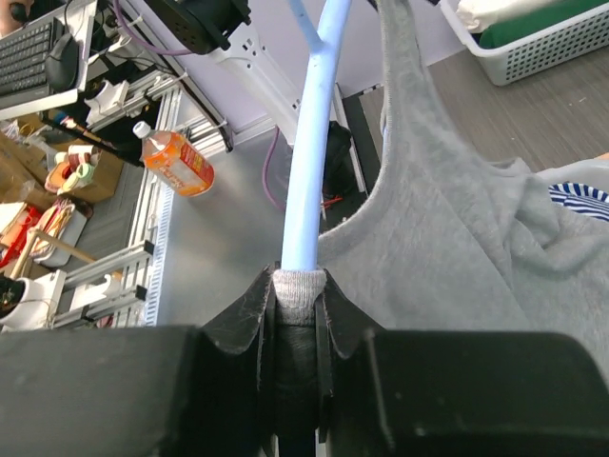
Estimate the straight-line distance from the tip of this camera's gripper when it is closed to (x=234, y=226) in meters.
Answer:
0.656

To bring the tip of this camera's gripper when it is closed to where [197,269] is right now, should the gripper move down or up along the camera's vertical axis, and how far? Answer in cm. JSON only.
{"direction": "down", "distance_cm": 6.9}

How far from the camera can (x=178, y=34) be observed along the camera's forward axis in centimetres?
47.7

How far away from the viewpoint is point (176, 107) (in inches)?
47.02

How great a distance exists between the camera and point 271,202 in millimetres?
774

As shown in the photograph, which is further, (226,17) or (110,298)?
(110,298)

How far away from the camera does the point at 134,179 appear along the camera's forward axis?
2.718 meters

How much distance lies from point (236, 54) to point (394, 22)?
321mm

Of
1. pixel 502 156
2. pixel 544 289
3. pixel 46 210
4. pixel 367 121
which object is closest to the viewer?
pixel 544 289

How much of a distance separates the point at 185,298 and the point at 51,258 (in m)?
2.151

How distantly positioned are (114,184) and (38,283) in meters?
2.123

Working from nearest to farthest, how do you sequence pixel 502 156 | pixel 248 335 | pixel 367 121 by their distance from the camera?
1. pixel 248 335
2. pixel 502 156
3. pixel 367 121

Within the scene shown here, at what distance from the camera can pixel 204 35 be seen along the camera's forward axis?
45.4 centimetres

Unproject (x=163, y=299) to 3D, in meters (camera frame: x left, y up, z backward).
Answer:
(0.296, -0.148, -0.770)

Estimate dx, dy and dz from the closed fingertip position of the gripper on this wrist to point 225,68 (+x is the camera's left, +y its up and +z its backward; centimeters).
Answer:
(10.8, 23.7, -35.8)

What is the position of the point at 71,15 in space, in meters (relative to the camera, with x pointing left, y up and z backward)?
(0.422, 0.383, -0.665)

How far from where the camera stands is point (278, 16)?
73.5 centimetres

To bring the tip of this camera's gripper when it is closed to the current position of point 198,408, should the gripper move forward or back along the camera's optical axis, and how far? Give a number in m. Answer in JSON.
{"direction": "back", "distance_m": 0.107}

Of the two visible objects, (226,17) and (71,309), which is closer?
(226,17)

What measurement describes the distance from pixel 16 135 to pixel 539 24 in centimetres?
399.5

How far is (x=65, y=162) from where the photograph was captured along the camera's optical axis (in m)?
2.771

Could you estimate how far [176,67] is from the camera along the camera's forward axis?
0.792 metres

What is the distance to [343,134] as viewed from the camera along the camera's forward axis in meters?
0.602

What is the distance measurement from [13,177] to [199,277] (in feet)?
9.403

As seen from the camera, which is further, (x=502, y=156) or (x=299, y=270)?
(x=502, y=156)

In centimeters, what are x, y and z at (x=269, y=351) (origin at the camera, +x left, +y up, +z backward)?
(0.8, -2.9, -8.6)

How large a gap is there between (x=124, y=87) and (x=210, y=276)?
0.993 metres
